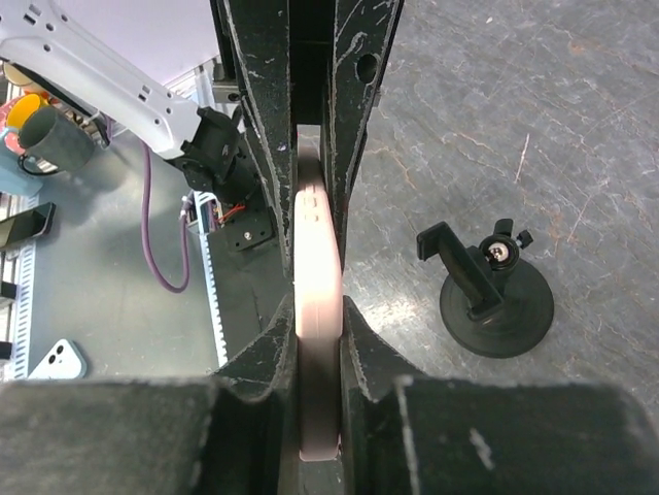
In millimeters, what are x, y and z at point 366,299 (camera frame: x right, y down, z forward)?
(46, 61, 483)

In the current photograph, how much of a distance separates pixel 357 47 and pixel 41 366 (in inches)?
27.28

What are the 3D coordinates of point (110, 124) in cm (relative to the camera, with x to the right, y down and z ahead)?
(-42.5, -24.3, 78.2)

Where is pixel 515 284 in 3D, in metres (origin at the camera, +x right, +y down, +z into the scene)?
(0.195, 0.037, 0.416)

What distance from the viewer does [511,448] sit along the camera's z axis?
31mm

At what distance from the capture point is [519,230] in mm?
450

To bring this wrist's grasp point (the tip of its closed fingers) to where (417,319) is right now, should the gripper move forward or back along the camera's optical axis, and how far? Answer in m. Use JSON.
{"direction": "forward", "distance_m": 0.305}

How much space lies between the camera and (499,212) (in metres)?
0.46

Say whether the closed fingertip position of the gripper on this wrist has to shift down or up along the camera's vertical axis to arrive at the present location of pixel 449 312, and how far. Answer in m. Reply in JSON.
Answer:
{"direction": "down", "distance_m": 0.049}

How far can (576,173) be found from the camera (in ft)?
1.48

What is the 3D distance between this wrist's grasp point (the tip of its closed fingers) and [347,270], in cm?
35.5

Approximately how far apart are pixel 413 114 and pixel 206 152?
0.28 metres

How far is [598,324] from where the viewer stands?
0.39 m

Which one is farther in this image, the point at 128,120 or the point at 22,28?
the point at 128,120

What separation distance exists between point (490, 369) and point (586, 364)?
0.286ft

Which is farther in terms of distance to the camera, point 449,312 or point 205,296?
point 205,296

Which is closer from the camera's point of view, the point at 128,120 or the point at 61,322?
the point at 128,120

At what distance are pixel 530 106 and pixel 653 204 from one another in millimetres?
178

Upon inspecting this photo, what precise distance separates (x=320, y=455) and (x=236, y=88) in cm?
15.6

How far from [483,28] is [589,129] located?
8.56 inches

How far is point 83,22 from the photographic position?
0.63m

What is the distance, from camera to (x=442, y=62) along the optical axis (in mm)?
568

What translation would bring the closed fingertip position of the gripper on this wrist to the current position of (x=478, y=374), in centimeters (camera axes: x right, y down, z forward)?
(15.7, 11.0, 26.4)

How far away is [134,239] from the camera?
0.65 metres

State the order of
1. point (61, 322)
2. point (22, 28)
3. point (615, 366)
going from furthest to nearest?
point (61, 322) → point (615, 366) → point (22, 28)

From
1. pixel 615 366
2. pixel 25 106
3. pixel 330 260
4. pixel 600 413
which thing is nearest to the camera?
pixel 600 413

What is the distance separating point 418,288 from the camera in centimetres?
46.6
